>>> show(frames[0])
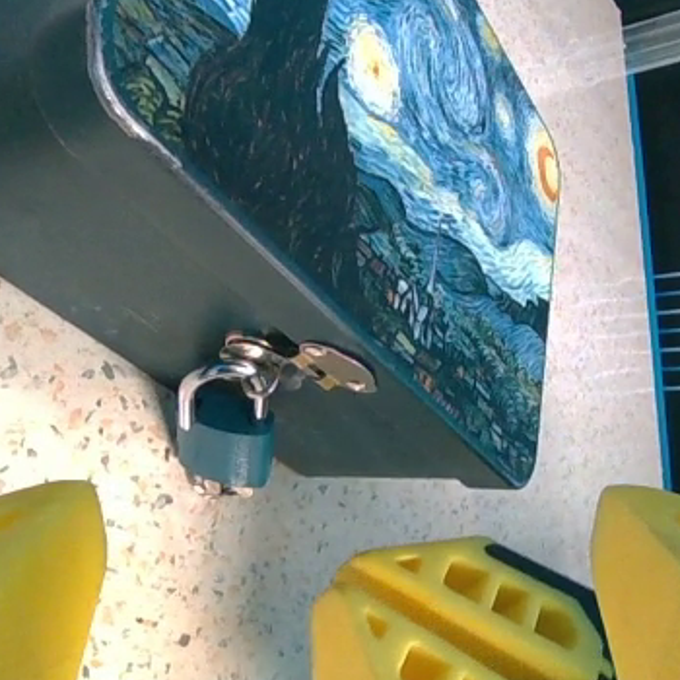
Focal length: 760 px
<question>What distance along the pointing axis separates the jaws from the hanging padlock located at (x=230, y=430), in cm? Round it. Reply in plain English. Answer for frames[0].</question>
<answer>Only counting the approach direction, the hanging padlock located at (x=230, y=430) is forward of the fingertip plane by 7 cm.</answer>
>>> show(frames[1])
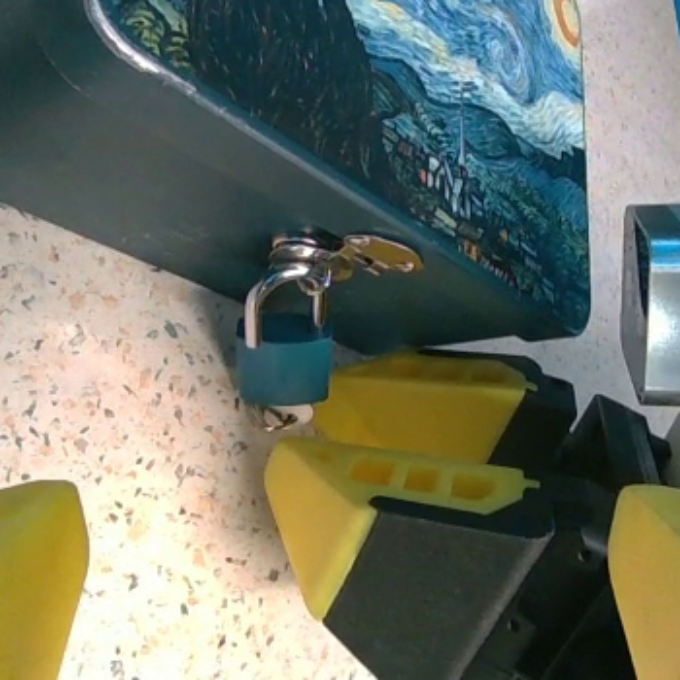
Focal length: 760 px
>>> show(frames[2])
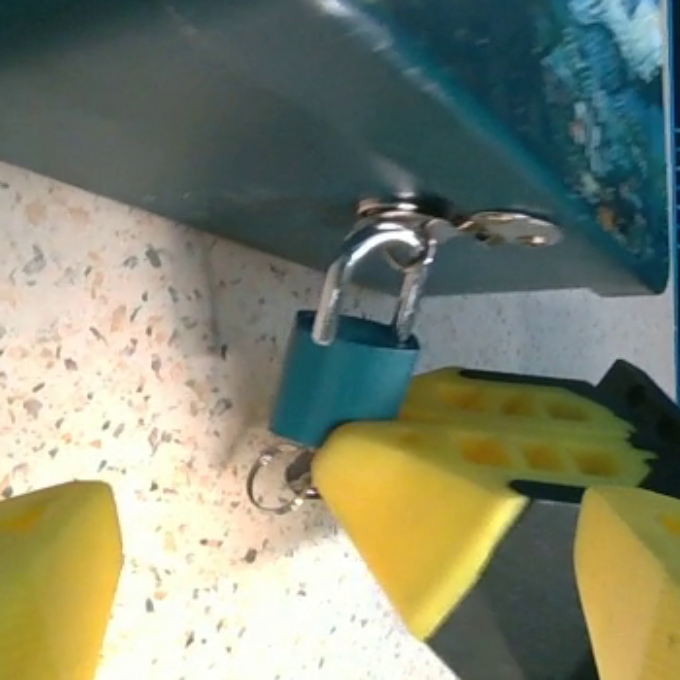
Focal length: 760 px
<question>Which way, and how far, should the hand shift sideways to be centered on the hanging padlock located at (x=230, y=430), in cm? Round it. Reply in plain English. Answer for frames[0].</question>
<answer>The left-right offset of the hanging padlock located at (x=230, y=430) with respect to the end effector is 3 cm to the left.</answer>
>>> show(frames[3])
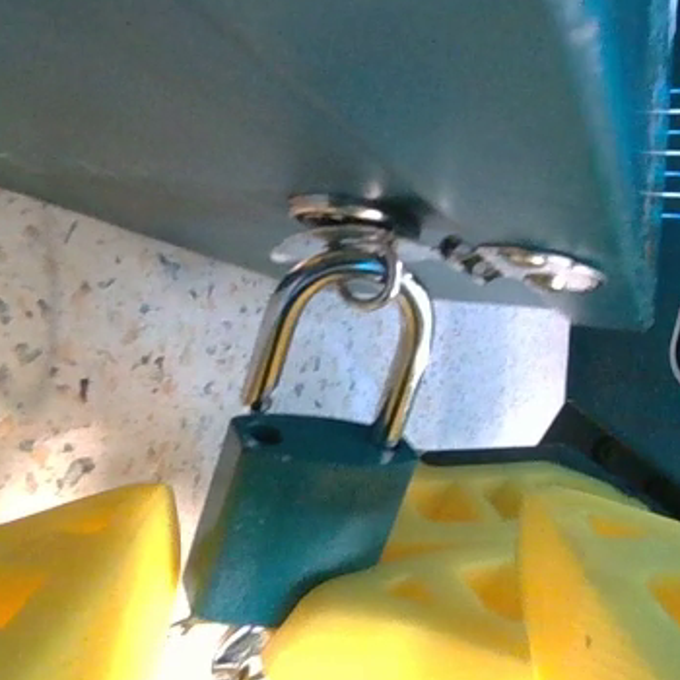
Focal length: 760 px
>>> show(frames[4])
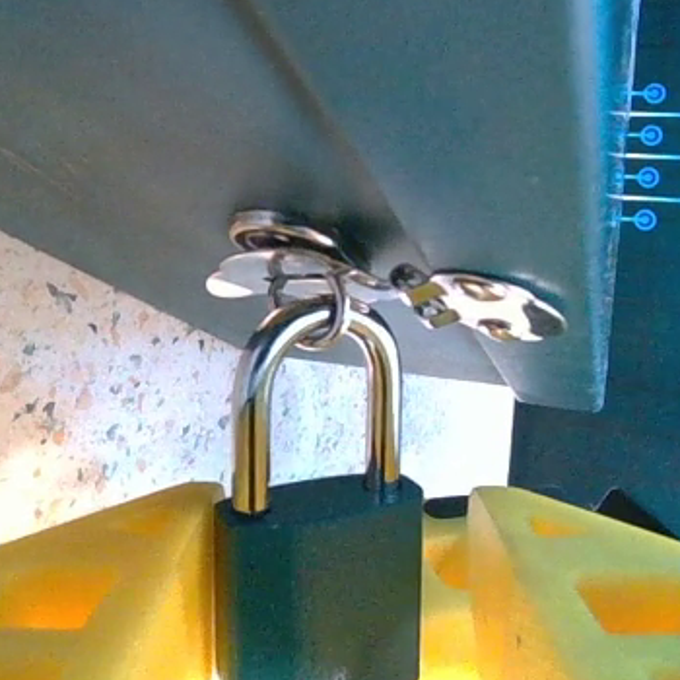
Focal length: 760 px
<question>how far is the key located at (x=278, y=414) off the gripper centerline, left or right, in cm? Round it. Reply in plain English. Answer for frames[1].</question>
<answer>Centering the tool tip on the key located at (x=278, y=414) calls for a sideways translation of 2 cm to the left.</answer>
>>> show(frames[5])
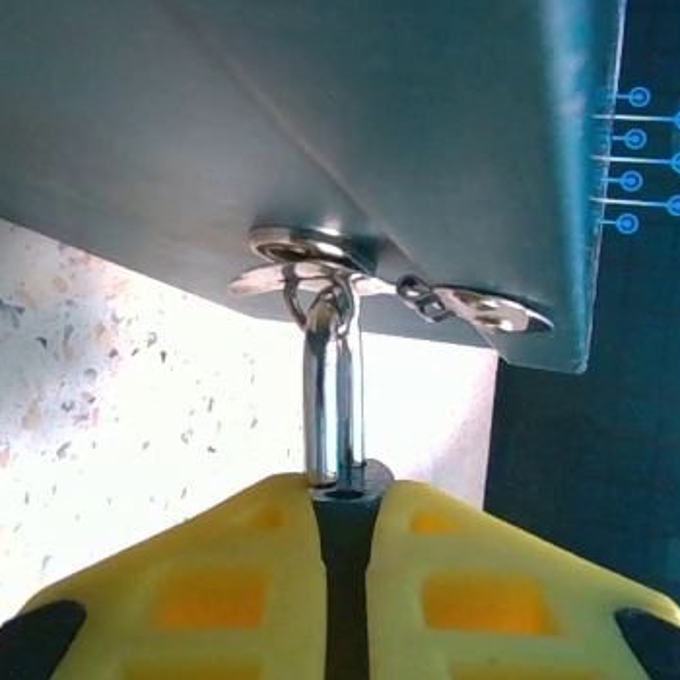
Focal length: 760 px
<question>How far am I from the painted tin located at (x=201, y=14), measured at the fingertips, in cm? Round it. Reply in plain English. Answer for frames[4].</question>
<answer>The distance from the fingertips to the painted tin located at (x=201, y=14) is 7 cm.</answer>
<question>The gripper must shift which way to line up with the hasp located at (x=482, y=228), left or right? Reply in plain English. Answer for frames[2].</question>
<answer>Horizontally, the hasp located at (x=482, y=228) is offset from the gripper to the right.</answer>
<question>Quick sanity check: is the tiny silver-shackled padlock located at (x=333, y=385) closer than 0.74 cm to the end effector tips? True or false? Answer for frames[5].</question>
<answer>false</answer>
